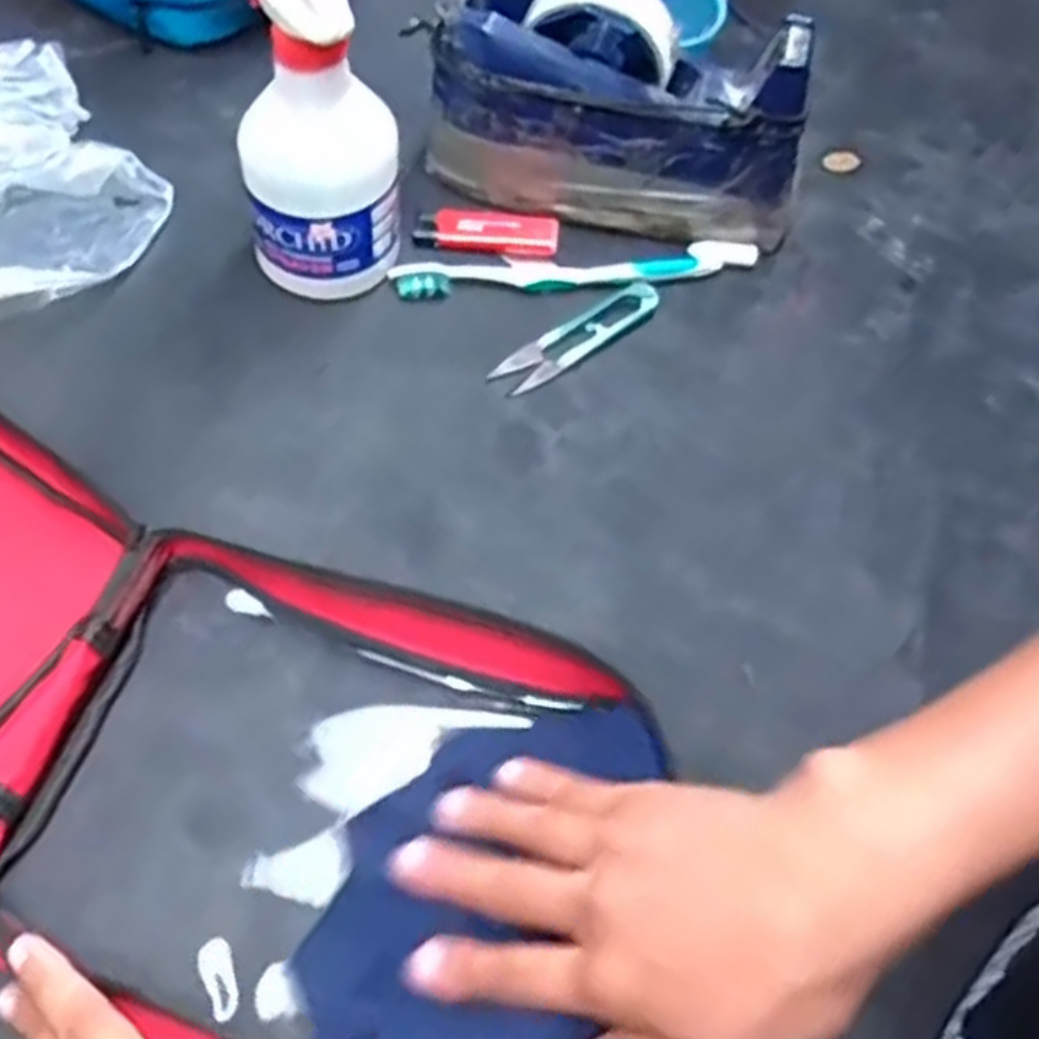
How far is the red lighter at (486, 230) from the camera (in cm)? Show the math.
Opposite edges: (415, 226), (558, 243)
True span across the view ≈ 8.1 cm
Span in the image = √((558 - 415)² + (243 - 226)²) = 144 px
Focal length ≈ 1020 px
Depth = focal length · true span / span in the image = 1020 · 8.1 / 144 = 57.4 cm
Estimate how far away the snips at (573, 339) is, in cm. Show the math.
Opposite edges: (490, 382), (651, 285)
True span across the view ≈ 9.9 cm
Span in the image = √((651 - 490)² + (382 - 285)²) = 188 px
Depth = focal length · true span / span in the image = 1020 · 9.9 / 188 = 53.7 cm
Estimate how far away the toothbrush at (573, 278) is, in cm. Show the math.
Opposite edges: (392, 285), (758, 257)
True span across the view ≈ 20.2 cm
Span in the image = √((758 - 392)² + (285 - 257)²) = 367 px
Depth = focal length · true span / span in the image = 1020 · 20.2 / 367 = 56.1 cm
